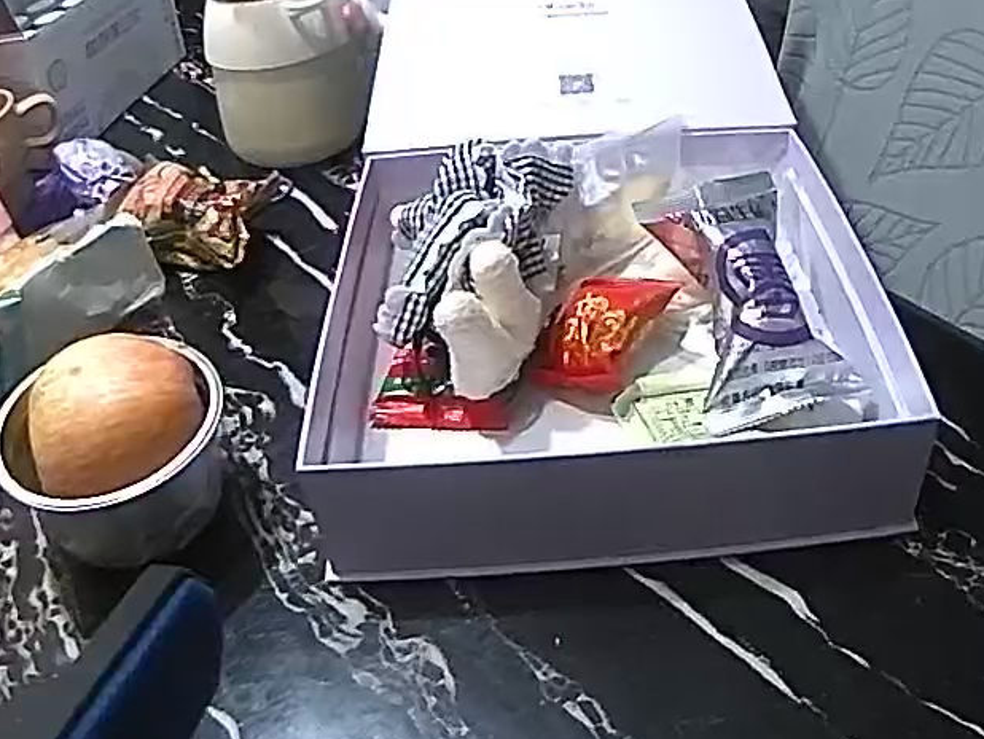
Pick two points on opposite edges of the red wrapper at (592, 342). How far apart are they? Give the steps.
Physical span ≈ 5.7 cm
Edge pixels: (565, 389), (630, 277)
Apparent span = √((630 − 565)² + (389 − 277)²) = 129 px
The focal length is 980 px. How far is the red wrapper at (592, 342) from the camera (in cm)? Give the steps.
Depth = focal length × physical span ÷ apparent span = 980 × 5.7 ÷ 129 = 43.3 cm
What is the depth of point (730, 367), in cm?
37.6
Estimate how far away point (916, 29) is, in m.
0.667
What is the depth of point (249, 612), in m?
0.329
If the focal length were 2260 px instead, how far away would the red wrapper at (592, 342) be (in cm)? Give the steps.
Depth = focal length × physical span ÷ apparent span = 2260 × 5.7 ÷ 129 = 99.9 cm
